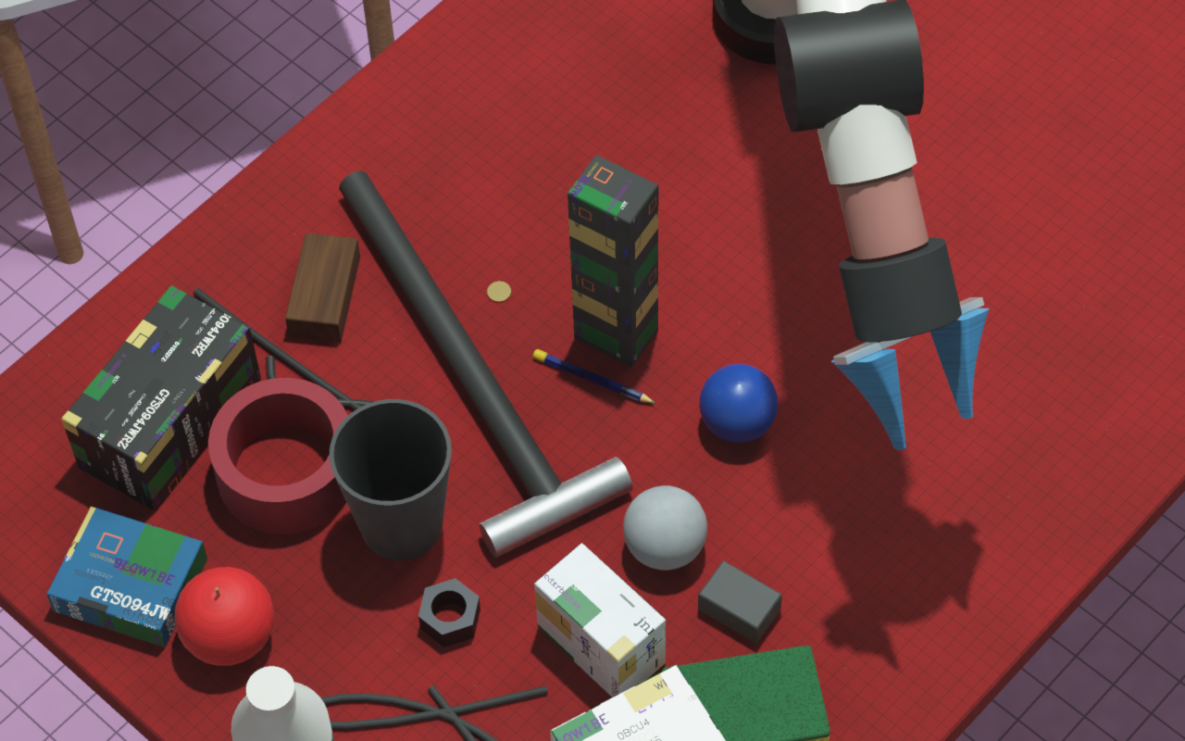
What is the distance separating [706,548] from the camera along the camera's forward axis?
2.050 meters

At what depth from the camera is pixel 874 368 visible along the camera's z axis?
5.973 ft

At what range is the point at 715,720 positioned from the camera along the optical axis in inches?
76.93

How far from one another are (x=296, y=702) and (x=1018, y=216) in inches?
28.06

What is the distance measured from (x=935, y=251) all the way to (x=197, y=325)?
0.558 m

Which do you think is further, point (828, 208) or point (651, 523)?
point (828, 208)

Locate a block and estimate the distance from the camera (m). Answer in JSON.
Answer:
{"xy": [740, 601], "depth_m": 2.000}

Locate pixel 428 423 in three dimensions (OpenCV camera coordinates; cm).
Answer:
(-11.4, 3.7, 200.0)

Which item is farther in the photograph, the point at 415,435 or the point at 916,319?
the point at 415,435

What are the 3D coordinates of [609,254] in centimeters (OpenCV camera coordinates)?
(1.2, -8.1, 201.7)

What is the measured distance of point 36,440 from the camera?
6.912 feet

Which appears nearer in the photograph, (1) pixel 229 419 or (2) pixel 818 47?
(2) pixel 818 47

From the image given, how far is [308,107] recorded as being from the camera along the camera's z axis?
10.863 ft

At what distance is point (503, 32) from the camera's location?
2295 millimetres

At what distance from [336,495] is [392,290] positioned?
19.3 centimetres

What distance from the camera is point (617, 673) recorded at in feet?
6.389

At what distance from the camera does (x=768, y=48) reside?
2252 mm

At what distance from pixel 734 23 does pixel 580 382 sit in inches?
12.97
